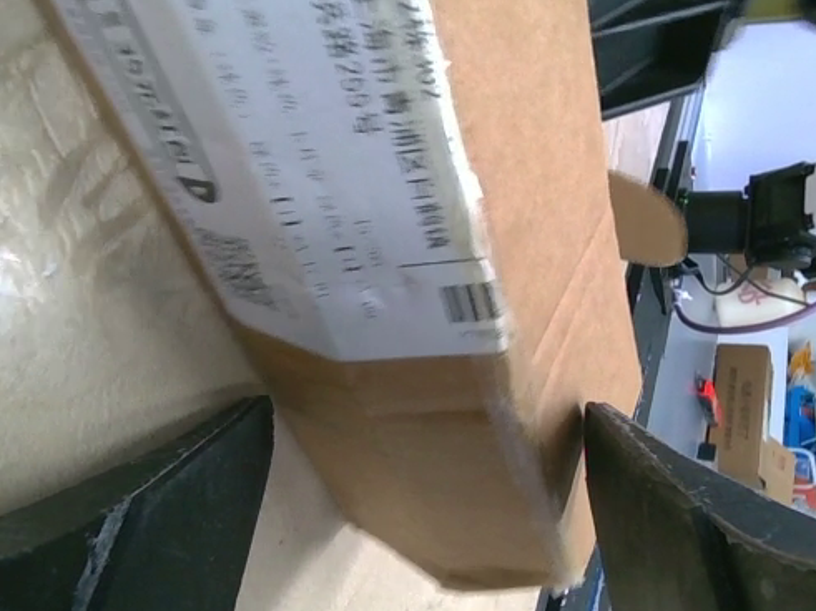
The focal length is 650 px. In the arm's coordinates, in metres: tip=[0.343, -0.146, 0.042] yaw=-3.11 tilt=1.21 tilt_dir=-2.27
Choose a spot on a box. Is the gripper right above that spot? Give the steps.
Box: pixel (346, 90)
Where the gripper would land: (423, 414)
Gap right in the picture: about -0.051 m
Gap up in the picture: about 0.059 m
Picture right, in the arm's axes = (cos(yaw), sin(yaw)) = (cos(-3.11), sin(-3.11)) = (-1.000, -0.032)
Picture up, in the arm's axes = (-sin(yaw), cos(yaw)) = (0.032, -1.000)
Move = gap right * picture right + gap up * picture up = -0.051 * (-1.000, -0.032) + 0.059 * (0.032, -1.000) = (0.053, -0.057) m
Target = tip + move = (0.343, -0.146) + (0.053, -0.057) = (0.396, -0.203) m
Distance to move = sqrt(0.053^2 + (-0.057)^2) = 0.078 m
Lined up (within 0.02 m)? 0.078 >= 0.02, so no
